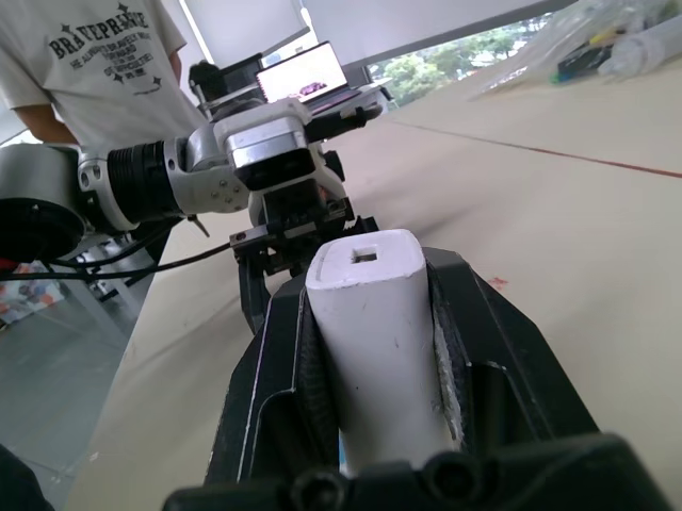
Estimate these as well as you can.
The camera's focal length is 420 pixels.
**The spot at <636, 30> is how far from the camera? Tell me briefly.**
The camera is 17.9 in from the spot at <636, 30>.

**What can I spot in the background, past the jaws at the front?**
Another robot arm, a person, a laptop, a plastic bag, windows

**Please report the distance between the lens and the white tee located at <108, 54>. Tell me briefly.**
It's 37.8 in away.

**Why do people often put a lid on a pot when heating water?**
A lid traps heat and steam, so the water boils sooner.

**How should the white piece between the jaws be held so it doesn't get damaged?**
Hold it by its sides with a firm but gentle grip, and avoid squeezing it too hard.

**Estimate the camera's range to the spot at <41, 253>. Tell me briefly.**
The spot at <41, 253> sits about 11.3 in away.

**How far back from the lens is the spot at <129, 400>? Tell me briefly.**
11.2 in from the camera.

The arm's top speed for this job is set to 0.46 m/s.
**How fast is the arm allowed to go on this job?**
The arm may move at up to 0.46 m/s.

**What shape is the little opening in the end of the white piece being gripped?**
The opening is roughly rectangular.

